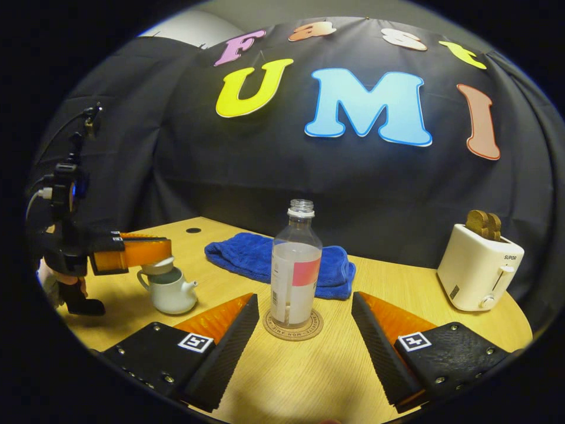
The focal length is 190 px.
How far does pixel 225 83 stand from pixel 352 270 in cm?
86.7

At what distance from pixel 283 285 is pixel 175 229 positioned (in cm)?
58.7

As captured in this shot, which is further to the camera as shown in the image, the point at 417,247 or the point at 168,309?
the point at 417,247

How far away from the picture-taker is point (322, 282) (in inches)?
11.97

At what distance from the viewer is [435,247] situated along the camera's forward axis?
14.21 inches

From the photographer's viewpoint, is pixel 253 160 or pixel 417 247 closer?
pixel 417 247

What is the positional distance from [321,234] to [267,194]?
20.7 cm

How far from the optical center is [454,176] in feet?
1.007

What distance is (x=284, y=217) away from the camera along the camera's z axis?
554mm

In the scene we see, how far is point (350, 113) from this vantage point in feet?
1.302

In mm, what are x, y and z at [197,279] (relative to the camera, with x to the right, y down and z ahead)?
(-179, 153, 335)

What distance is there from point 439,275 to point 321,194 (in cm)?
39.6

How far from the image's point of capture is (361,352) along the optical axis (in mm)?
160

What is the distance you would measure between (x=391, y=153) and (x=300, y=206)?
1.103 ft

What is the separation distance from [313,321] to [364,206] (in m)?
0.330

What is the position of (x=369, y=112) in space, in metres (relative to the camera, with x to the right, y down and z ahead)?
(0.209, -0.292, 0.374)

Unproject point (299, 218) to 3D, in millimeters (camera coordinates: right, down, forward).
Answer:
(18, 8, 197)

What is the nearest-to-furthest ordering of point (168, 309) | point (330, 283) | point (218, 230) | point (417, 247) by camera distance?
point (168, 309) < point (330, 283) < point (417, 247) < point (218, 230)

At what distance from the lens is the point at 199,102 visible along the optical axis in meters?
0.642

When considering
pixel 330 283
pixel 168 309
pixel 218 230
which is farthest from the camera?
pixel 218 230

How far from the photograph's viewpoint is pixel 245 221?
0.636 metres

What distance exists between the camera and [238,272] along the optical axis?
37.1 cm
